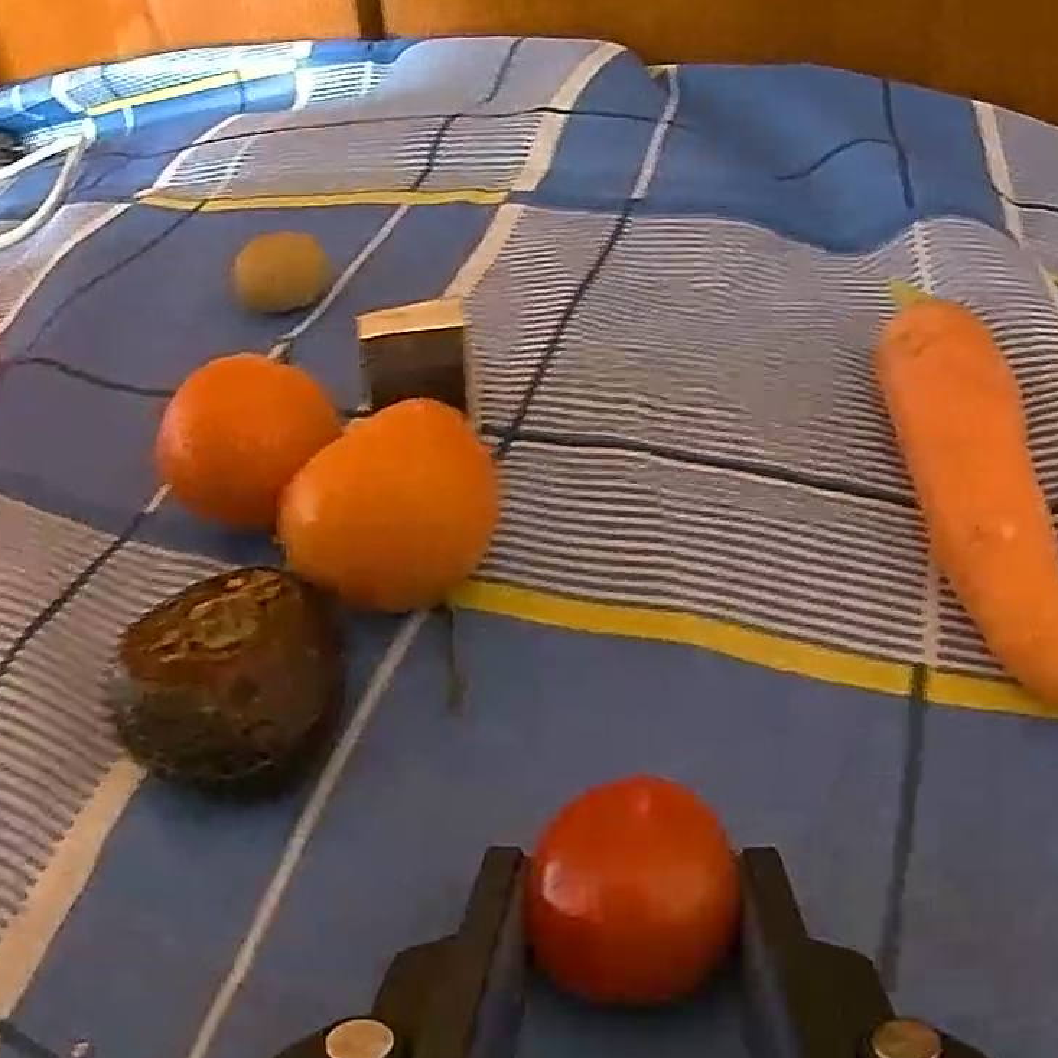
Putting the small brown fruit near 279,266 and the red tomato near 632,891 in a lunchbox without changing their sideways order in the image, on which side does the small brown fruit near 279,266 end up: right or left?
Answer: Left.
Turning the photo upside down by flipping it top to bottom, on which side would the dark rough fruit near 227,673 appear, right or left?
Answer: Left.
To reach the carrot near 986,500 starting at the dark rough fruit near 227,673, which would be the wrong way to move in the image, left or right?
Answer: Left.
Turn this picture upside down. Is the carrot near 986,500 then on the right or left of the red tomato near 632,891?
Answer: Left.
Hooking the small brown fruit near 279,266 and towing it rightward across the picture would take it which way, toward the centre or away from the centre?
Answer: Toward the centre.
